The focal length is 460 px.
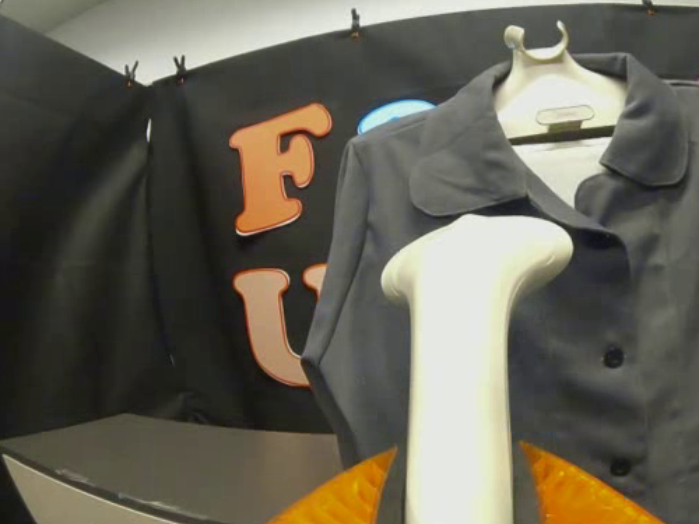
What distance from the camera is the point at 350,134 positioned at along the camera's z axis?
109.7 cm

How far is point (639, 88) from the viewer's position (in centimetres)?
30.4

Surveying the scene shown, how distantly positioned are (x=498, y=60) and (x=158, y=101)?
102.9cm

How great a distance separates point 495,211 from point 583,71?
7.95 inches

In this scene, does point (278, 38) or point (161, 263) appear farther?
point (278, 38)

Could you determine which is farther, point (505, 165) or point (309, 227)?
point (309, 227)

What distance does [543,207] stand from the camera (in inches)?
11.92

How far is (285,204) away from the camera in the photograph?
3.699 ft

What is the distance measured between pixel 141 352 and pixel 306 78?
947 mm

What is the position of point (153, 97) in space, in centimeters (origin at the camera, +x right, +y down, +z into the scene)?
(-66.9, -59.4, 130.6)

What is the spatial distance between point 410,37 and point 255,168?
0.579m

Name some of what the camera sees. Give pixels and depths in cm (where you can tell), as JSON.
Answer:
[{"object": "dark grey button-up shirt", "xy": [696, 324], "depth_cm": 26.2}, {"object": "pale hanger", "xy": [552, 88]}, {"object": "cream garment steamer", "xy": [460, 438], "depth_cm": 11.5}, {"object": "grey cabinet", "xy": [165, 495], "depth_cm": 40.6}]

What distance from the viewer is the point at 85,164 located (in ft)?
3.449

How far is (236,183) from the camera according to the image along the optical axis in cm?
118.8

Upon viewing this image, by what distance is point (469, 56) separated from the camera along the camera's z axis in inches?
40.52

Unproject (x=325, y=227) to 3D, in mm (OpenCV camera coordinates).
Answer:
(-60, -94, 1087)

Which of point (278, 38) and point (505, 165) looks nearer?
point (505, 165)

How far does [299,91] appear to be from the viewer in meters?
1.171
